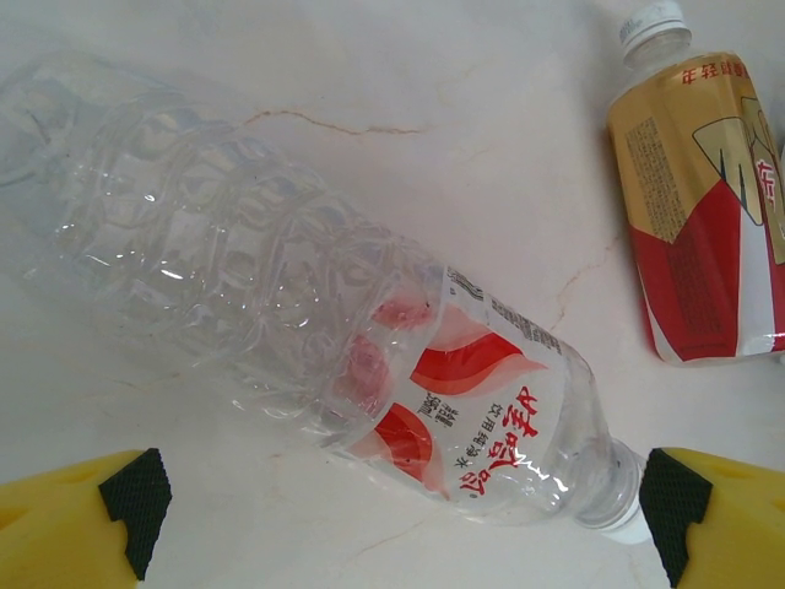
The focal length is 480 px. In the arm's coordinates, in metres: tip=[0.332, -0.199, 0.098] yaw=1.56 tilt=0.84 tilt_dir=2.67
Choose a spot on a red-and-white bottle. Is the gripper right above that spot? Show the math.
Red-and-white bottle: pixel (369, 356)
Spot straight below the gripper: (331, 462)
Gap right in the image ≈ 0.002 m
Gap up in the image ≈ 0.026 m
Image right, in the arm's axes = (cos(yaw), sin(yaw)) = (cos(1.56), sin(1.56)) = (0.011, 1.000)
Image up, in the arm's axes = (-sin(yaw), cos(yaw)) = (-1.000, 0.011)
Move = gap right * image right + gap up * image up = 0.002 * (0.011, 1.000) + 0.026 * (-1.000, 0.011) = (-0.026, 0.002) m
Target = tip + move = (0.332, -0.199) + (-0.026, 0.002) = (0.306, -0.197) m
Length of the move = sqrt((-0.026)^2 + 0.002^2) = 0.026 m
Lined up (within 0.02 m)? 0.026 >= 0.02, so no
